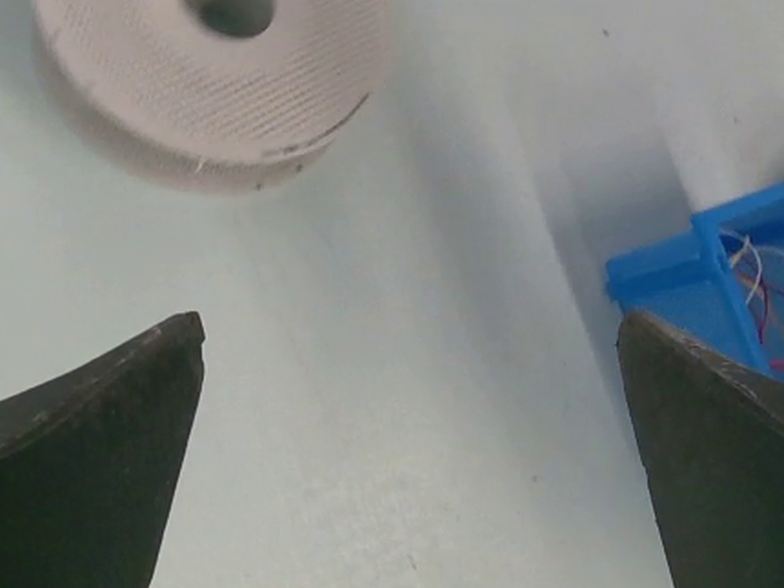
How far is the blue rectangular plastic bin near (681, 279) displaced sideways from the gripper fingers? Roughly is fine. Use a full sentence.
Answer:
Laterally, the blue rectangular plastic bin lies away from the gripper tips by 19 cm to the right.
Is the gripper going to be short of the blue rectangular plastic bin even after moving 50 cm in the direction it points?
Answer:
no
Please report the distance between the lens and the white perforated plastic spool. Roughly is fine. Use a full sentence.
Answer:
The distance from the camera to the white perforated plastic spool is 43 cm.
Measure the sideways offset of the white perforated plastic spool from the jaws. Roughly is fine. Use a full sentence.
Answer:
The left/right displacement of the white perforated plastic spool relative to the tool tip is 12 cm to the left.
